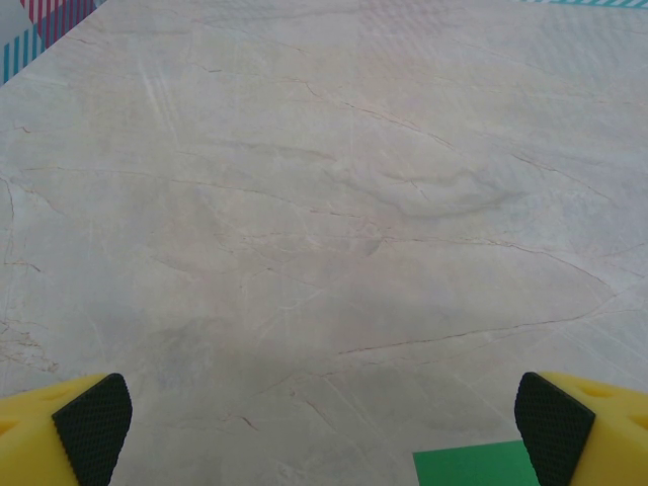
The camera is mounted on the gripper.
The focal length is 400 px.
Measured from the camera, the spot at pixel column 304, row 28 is 12.0 in away.
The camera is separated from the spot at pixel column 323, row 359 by 5.8 in.
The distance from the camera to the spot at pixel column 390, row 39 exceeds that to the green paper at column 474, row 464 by 6.6 in.
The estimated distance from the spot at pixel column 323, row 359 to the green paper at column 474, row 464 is 2.3 in.
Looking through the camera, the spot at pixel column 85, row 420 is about 3.0 in away.
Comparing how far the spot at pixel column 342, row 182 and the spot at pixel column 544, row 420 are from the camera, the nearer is the spot at pixel column 544, row 420.
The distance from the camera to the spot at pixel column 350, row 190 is 7.9 in.
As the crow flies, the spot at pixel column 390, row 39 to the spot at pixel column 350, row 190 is 6.3 in.
